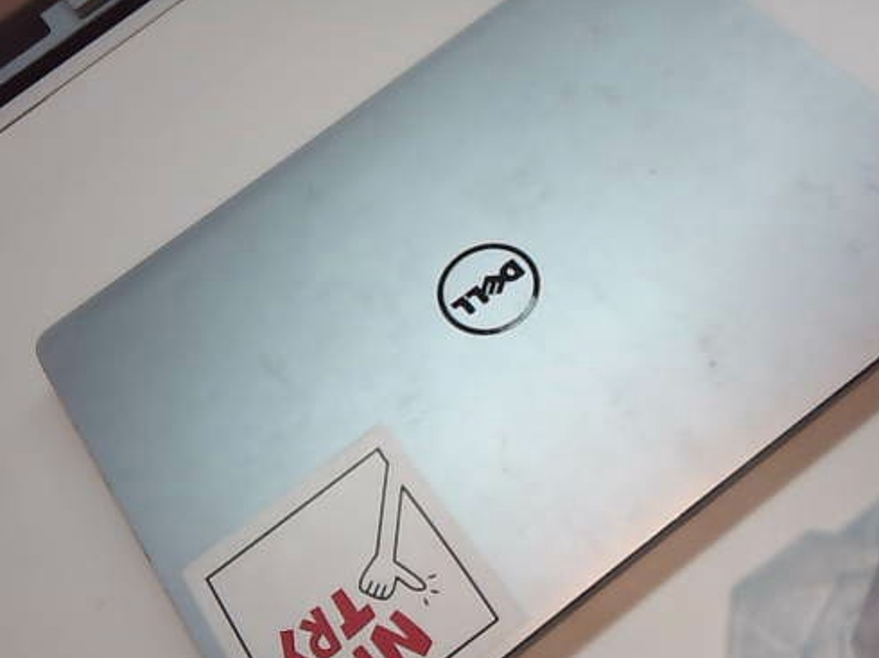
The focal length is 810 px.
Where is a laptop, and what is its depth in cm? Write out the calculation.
Location: (603, 232)
Edges: (163, 580), (857, 83)
Size in the image = sqrt((857 - 163)^2 + (580 - 83)^2) = 854 px
Real size: about 32.2 cm
Depth = focal length * real size / size in the image = 810 * 32.2 / 854 = 30.5 cm
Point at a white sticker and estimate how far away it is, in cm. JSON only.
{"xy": [356, 599], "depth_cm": 27.9}
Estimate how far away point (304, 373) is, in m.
0.32
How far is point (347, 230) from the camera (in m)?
0.34
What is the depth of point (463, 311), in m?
0.31
